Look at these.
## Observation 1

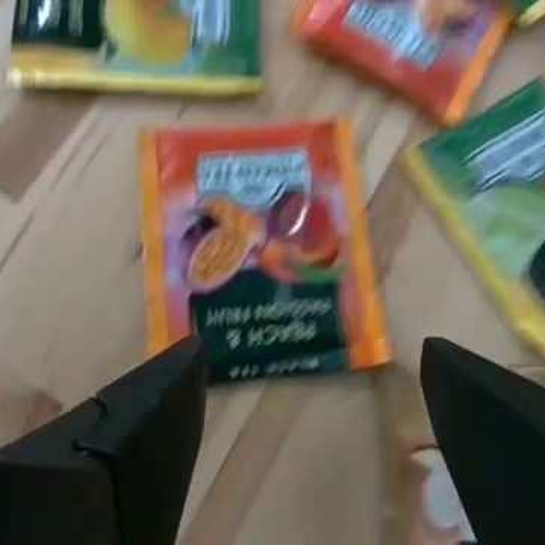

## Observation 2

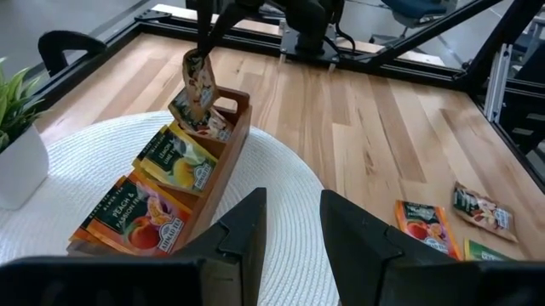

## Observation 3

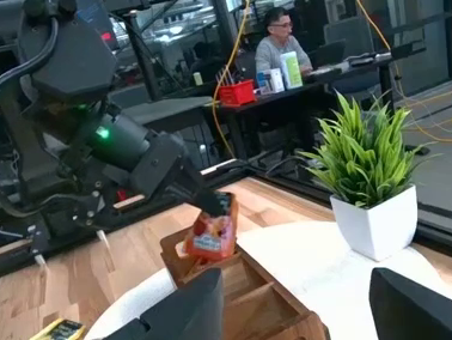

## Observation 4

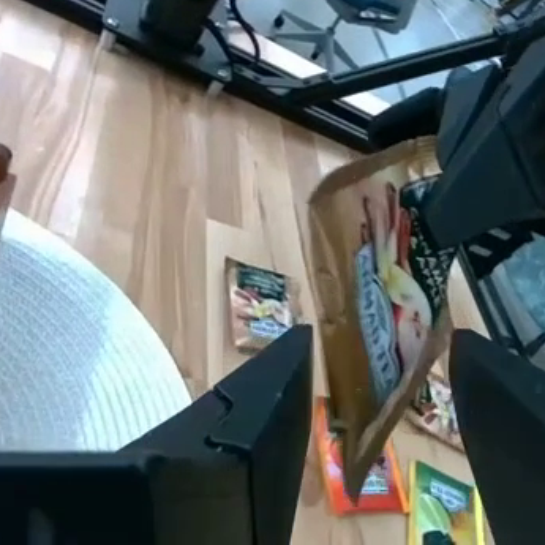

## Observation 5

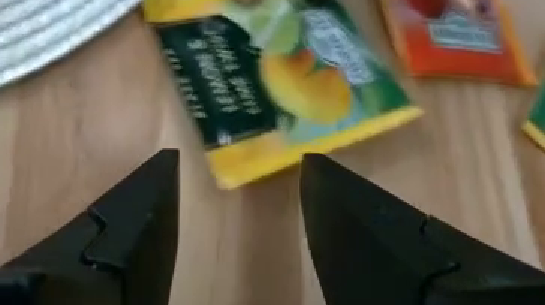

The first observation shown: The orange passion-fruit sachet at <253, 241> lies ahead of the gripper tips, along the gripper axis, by 4.0 centimeters.
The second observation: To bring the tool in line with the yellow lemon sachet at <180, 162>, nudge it left.
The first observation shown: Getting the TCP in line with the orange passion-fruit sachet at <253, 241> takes 1.8 centimeters left and 1.6 centimeters up.
